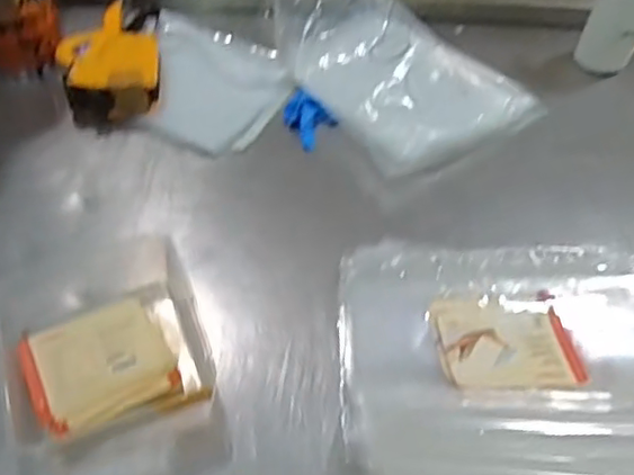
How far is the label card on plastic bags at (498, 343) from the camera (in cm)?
65.7
